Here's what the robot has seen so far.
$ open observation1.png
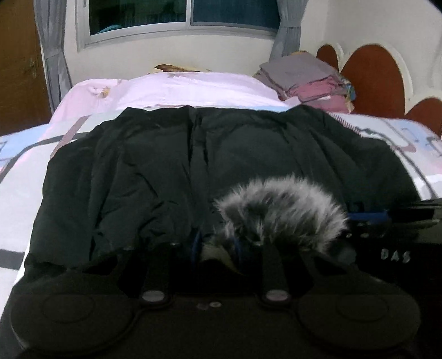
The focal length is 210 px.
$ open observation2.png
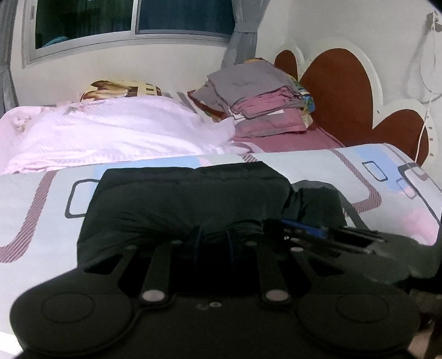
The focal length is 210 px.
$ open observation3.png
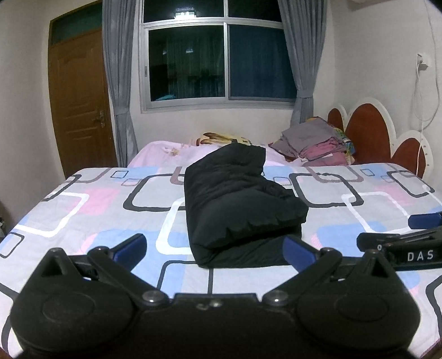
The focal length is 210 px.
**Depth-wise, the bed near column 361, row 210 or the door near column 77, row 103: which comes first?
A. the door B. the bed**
B

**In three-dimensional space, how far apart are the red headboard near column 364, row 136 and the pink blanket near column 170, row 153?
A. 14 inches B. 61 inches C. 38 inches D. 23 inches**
B

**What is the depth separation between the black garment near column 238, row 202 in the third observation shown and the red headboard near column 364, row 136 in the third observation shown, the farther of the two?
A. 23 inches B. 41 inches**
B

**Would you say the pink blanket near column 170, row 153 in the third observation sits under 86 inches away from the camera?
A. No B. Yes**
B

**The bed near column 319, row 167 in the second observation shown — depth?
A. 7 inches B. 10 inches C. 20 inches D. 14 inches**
D

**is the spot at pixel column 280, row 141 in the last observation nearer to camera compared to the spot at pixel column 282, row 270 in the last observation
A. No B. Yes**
A

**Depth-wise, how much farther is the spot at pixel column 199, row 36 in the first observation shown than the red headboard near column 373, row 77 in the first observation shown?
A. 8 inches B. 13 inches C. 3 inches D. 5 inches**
B

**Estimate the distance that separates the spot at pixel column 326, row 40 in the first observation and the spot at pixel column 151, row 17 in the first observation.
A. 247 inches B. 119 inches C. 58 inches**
C

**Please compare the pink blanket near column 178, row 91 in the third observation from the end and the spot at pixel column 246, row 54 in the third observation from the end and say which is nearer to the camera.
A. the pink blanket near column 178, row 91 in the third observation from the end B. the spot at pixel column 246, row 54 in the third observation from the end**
A

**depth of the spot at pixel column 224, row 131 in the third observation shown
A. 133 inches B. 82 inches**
B

